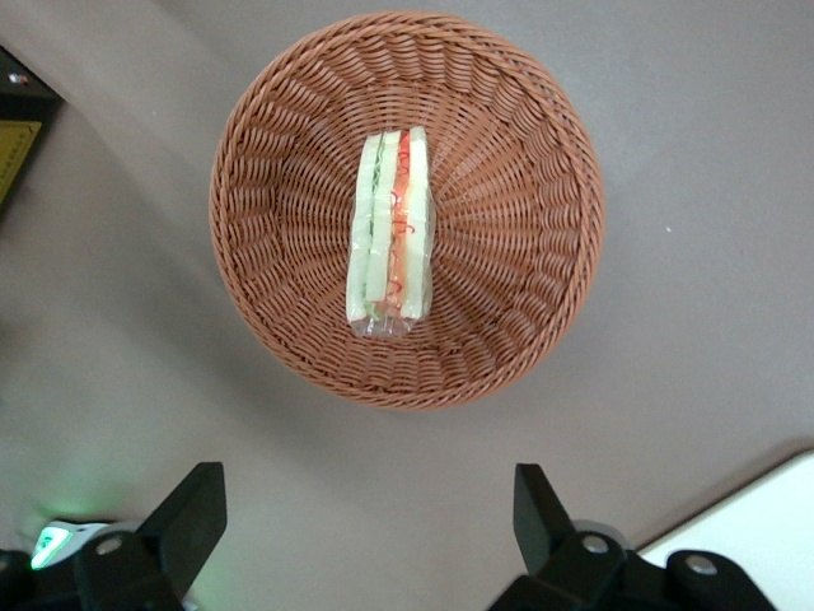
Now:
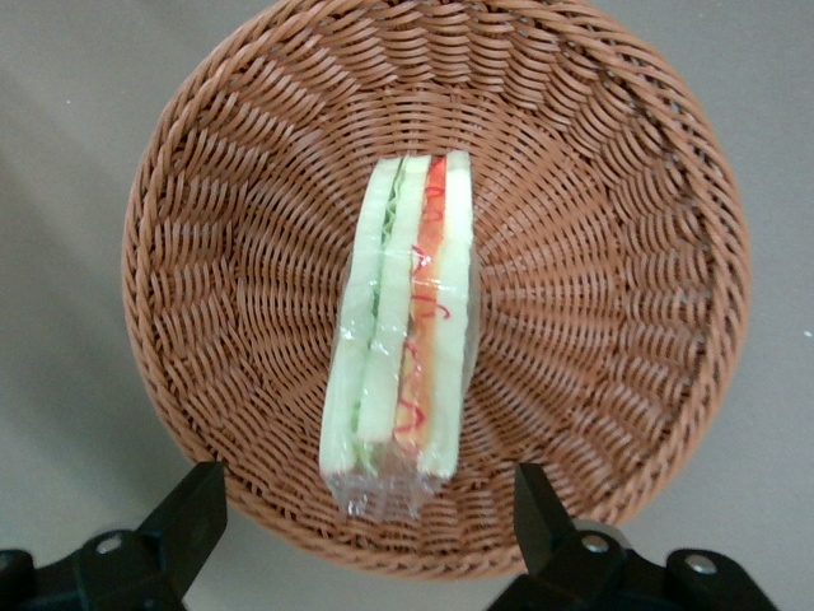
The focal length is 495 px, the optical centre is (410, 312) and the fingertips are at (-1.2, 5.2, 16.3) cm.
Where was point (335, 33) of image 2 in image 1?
[332, 58]
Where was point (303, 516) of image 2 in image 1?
[339, 376]
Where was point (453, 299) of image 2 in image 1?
[416, 221]
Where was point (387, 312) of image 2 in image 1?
[378, 231]
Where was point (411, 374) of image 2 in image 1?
[394, 265]
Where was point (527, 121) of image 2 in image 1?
[463, 100]
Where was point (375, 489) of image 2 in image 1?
[382, 337]
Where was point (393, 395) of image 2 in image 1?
[384, 276]
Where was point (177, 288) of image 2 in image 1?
[244, 233]
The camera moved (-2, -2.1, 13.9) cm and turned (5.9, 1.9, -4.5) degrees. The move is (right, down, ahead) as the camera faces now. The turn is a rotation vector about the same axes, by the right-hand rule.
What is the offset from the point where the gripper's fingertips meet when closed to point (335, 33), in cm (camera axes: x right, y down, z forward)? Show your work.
In image 1: (332, 58)
Lens distortion: small
Without the rotation = (332, 58) rotated by (-5.9, -1.9, 4.5) degrees = (337, 113)
Parallax in y = 113 - 33 = 80 px
Pixels from centre = 113 - 312 = -199 px
Depth = (focal length * move down - pixels from centre * move ahead) / parallax = (495 * (-2.1) - (-199) * 13.9) / 80 = (-1039.5 - (-2766.1)) / 80 = 1726.6 / 80 = 21.6 cm
Right of the camera = (x - centre x) * depth / focal length = (335 - 410) * 21.6 / 495 = -3.3 cm
Down from the camera = (y - centre y) * depth / focal length = (33 - 312) * 21.6 / 495 = -12.2 cm
Offset = (right, down, depth) - fingertips = (-3.3, -12.2, 21.6) - (-1.2, 5.2, 16.3) = (-2.1, -17.4, 5.3) cm
If I closed now, would that point be between the fingertips? no
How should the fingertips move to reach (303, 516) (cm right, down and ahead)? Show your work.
In image 1: (339, 376)
Lens distortion: small
Without the rotation = (339, 376) rotated by (-5.9, -1.9, 4.5) degrees = (314, 423)
Parallax in y = 423 - 516 = -93 px
Pixels from centre = 423 - 312 = 111 px
Depth = (focal length * move down - pixels from centre * move ahead) / parallax = (495 * (-2.1) - 111 * 13.9) / (-93) = (-1039.5 - 1542.9) / (-93) = -2582.4 / (-93) = 27.8 cm
Right of the camera = (x - centre x) * depth / focal length = (303 - 410) * 27.8 / 495 = -6.0 cm
Down from the camera = (y - centre y) * depth / focal length = (516 - 312) * 27.8 / 495 = 11.5 cm
Offset = (right, down, depth) - fingertips = (-6.0, 11.5, 27.8) - (-1.2, 5.2, 16.3) = (-4.8, 6.3, 11.5) cm
If I closed now, would that point be between the fingertips? no
